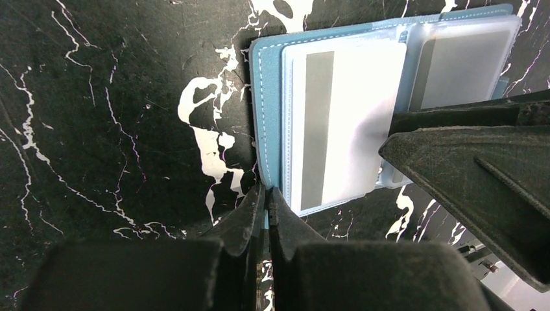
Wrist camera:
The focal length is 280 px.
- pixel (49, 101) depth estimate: 93 mm
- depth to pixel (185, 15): 96 mm
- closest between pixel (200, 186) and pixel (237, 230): pixel (237, 230)
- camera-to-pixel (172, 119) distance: 113 mm
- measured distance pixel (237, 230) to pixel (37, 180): 80 mm
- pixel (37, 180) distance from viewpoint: 103 mm
